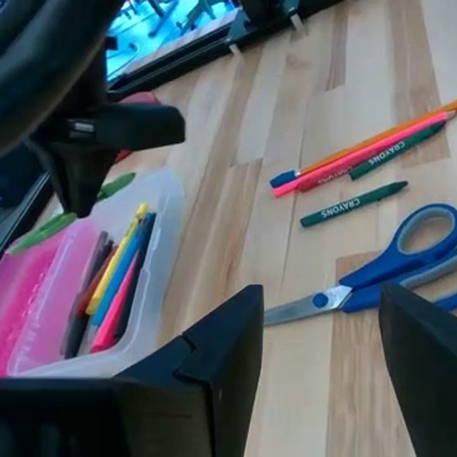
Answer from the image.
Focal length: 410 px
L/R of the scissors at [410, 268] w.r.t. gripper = right
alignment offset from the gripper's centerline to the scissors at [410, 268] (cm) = right: 6.9 and down: 5.5
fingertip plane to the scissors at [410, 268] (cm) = 14.2
